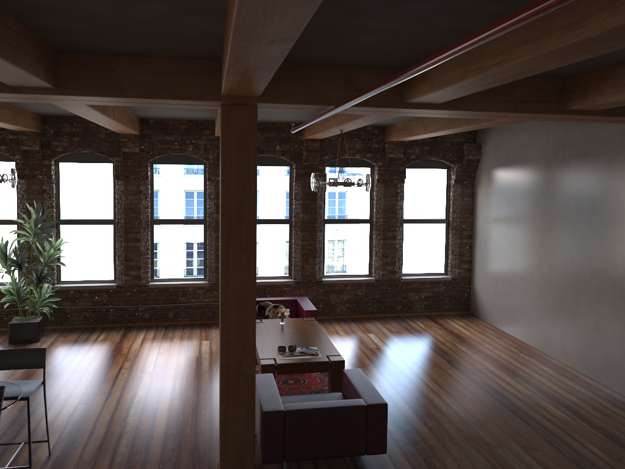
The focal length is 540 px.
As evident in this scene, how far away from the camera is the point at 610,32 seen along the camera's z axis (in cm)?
219

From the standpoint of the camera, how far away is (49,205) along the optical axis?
861cm

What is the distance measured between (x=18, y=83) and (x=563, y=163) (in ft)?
21.7

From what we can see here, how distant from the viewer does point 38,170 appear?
8.47m

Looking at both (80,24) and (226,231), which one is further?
(226,231)

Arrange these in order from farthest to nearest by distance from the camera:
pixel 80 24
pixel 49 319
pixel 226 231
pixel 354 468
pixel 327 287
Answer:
pixel 327 287 → pixel 49 319 → pixel 354 468 → pixel 226 231 → pixel 80 24

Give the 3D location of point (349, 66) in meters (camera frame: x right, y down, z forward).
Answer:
(0.29, -1.13, 4.30)

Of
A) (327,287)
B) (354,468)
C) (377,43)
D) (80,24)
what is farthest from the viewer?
(327,287)

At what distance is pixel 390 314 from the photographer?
9748 millimetres

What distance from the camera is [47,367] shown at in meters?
6.98

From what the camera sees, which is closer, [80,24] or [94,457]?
[80,24]

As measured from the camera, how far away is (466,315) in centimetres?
989

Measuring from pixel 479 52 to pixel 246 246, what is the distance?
7.55ft

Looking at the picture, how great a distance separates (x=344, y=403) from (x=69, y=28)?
11.5 ft

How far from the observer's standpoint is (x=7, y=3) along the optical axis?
110 inches

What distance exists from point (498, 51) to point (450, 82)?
0.60m

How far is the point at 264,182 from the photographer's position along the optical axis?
9.37 metres

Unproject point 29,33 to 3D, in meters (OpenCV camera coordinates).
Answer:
(-1.74, -1.08, 3.32)

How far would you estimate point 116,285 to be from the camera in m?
8.83

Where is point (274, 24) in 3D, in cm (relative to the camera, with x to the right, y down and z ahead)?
(-15, -73, 214)

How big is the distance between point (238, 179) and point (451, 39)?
1.94m

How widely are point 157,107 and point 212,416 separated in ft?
13.1
